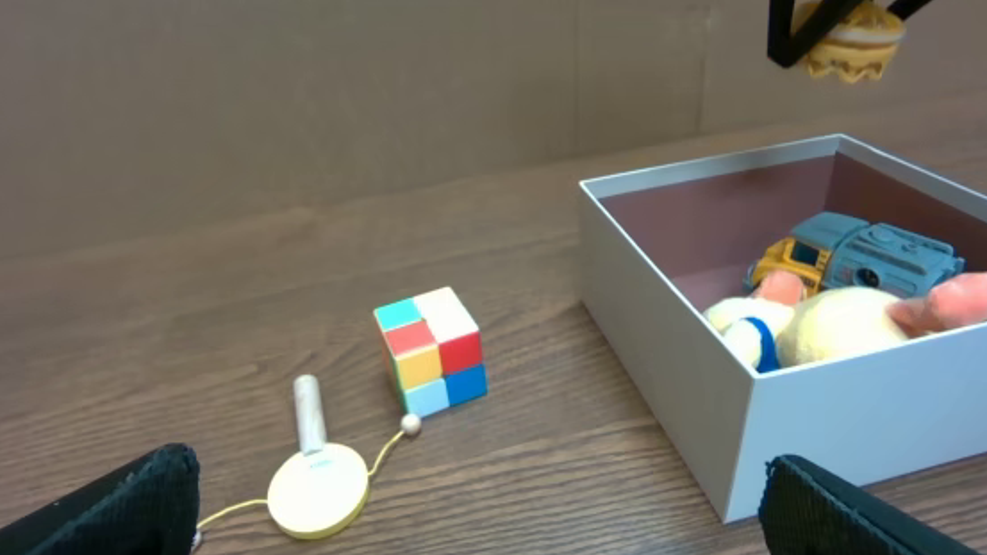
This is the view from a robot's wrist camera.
> Which side of the colour cube near (432, 341), left or right in the camera view, faces away from the toy truck?
Left.
> Viewing the camera frame correctly, on which side of the gripper is the toy truck, left or right?
Right.
